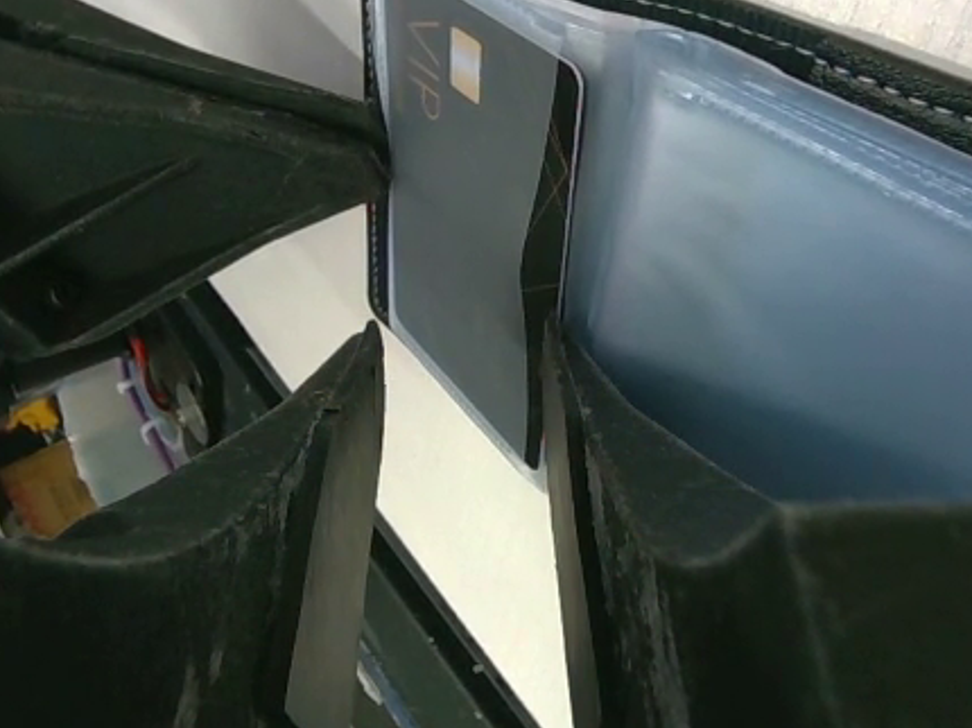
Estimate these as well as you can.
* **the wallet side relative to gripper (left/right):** right
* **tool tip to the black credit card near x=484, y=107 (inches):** 1.6
